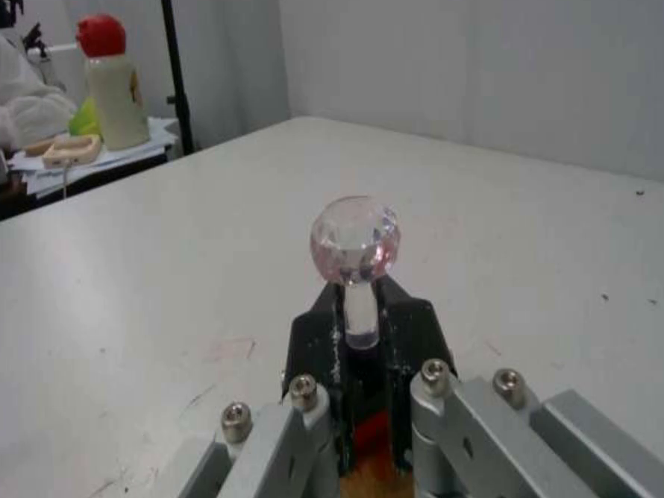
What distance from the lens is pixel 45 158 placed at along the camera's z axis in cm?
66.1

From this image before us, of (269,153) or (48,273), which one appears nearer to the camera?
(48,273)

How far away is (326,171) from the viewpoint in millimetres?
408

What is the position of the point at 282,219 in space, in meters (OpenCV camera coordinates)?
(-0.045, -0.020, 0.331)

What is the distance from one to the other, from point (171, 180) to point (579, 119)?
17.47 inches

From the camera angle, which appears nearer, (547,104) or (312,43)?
(547,104)

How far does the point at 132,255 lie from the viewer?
308mm

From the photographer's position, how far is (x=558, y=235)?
0.261 m

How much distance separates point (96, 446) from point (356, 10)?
1.535 feet

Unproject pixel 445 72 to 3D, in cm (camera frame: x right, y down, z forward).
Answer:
(13.2, -15.4, 41.7)

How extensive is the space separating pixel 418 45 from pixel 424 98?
48 mm

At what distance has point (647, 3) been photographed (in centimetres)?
27.0

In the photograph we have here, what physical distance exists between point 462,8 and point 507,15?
51 millimetres

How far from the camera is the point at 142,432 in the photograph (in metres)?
0.175

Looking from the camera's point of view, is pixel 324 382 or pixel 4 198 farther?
pixel 4 198

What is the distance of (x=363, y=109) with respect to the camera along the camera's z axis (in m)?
0.532

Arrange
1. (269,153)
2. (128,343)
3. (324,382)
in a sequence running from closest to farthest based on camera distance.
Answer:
(324,382), (128,343), (269,153)

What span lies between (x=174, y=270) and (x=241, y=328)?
8.9 centimetres

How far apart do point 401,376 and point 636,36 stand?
0.330m

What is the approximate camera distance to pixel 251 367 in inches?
7.91

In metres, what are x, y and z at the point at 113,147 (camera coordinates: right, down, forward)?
(-0.447, -0.155, 0.745)

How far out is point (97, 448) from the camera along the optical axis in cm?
17.1

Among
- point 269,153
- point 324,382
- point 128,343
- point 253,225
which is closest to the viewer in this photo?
point 324,382
